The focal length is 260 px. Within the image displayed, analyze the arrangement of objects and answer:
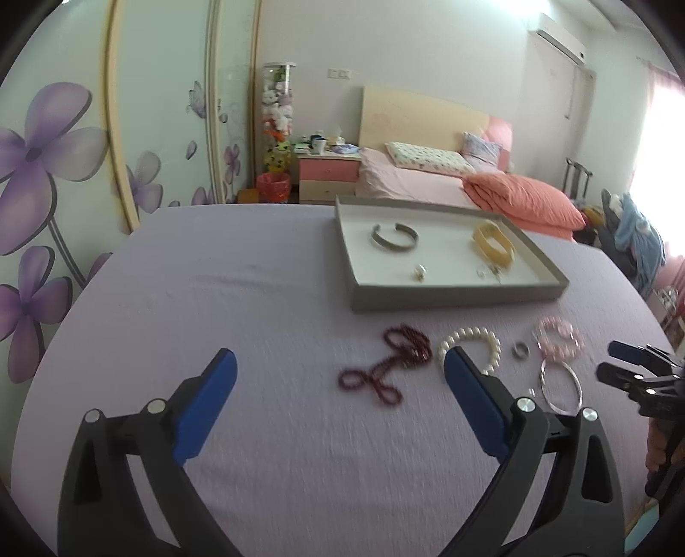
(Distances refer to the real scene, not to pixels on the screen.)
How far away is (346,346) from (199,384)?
158 millimetres

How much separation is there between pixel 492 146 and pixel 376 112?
1.095 meters

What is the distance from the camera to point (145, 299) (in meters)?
0.237

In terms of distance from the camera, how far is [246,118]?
1.642 meters

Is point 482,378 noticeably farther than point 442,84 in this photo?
No

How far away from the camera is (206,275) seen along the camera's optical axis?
0.912 feet

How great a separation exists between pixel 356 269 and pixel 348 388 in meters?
0.149

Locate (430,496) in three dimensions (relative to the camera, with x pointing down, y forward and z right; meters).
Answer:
(0.148, 0.126, 0.060)

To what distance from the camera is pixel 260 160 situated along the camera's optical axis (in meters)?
1.990

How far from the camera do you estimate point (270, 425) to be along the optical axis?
163mm

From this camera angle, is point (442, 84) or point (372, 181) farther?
point (442, 84)

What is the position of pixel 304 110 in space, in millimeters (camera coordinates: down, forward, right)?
(-1381, 1811, -305)

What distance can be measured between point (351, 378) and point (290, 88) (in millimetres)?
2070

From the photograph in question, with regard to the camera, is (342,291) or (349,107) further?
(349,107)

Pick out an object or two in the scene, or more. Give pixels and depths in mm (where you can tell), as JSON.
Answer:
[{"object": "dark red bead strand", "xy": [385, 364]}, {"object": "lilac-covered table", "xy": [257, 300], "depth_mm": 256}]

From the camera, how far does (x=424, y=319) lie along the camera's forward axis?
10.08 inches

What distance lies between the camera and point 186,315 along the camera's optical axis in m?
0.230

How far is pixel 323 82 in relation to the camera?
1670mm
